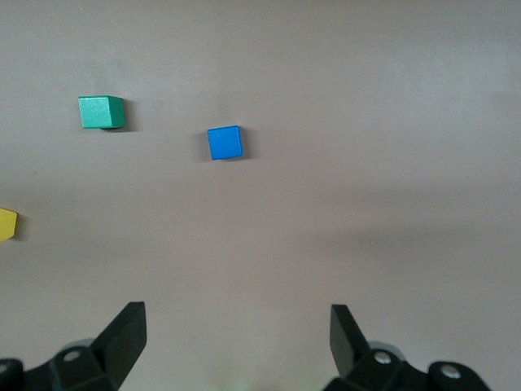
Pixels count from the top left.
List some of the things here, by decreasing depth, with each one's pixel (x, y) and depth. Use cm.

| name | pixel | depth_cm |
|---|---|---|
| yellow block | [8, 219] | 56.3 |
| blue cube | [225, 142] | 50.4 |
| green cube | [97, 112] | 49.3 |

